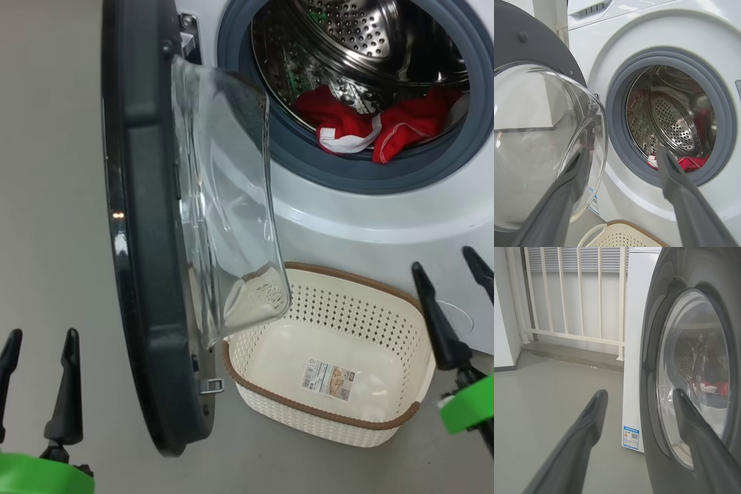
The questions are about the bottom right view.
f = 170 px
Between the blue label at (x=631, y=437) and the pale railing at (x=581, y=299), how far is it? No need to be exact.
1.2 metres
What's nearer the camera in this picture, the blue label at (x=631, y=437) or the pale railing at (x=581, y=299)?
the blue label
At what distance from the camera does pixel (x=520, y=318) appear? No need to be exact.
1.7 metres
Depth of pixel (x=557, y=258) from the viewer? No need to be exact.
1.4 metres
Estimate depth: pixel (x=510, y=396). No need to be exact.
1.2 metres
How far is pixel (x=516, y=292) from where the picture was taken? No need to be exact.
1.6 metres
